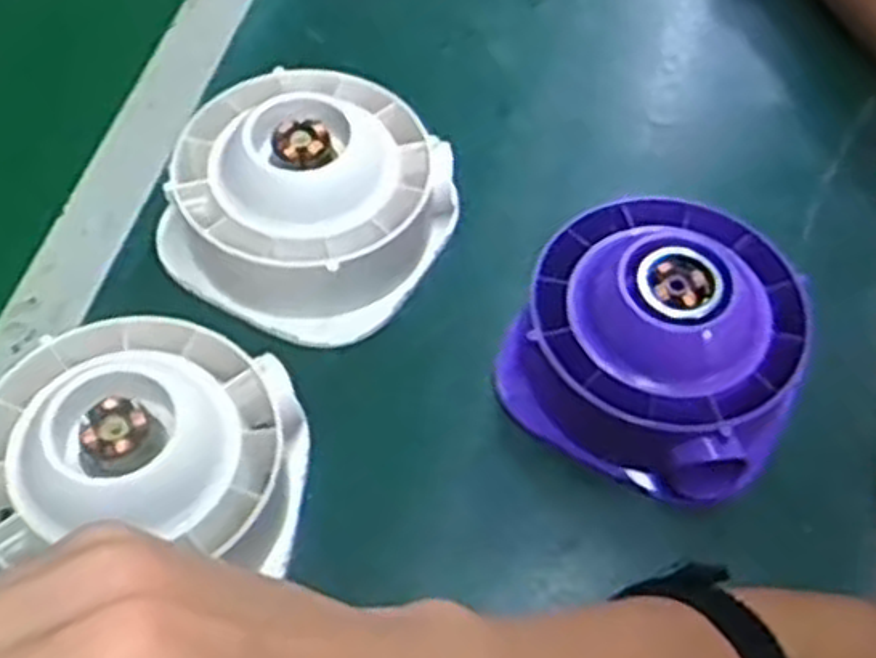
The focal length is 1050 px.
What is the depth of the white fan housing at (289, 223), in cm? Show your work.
Opposite edges: (161, 215), (459, 213)
True span ≈ 15.2 cm
Span in pixels = √((459 − 161)² + (215 − 213)²) = 298 px
Distance = focal length × true span ÷ span in pixels = 1050 × 15.2 ÷ 298 = 53.6 cm
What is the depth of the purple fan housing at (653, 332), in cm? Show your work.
Opposite edges: (531, 284), (795, 402)
True span ≈ 13.7 cm
Span in pixels = √((795 − 531)² + (402 − 284)²) = 289 px
Distance = focal length × true span ÷ span in pixels = 1050 × 13.7 ÷ 289 = 49.8 cm
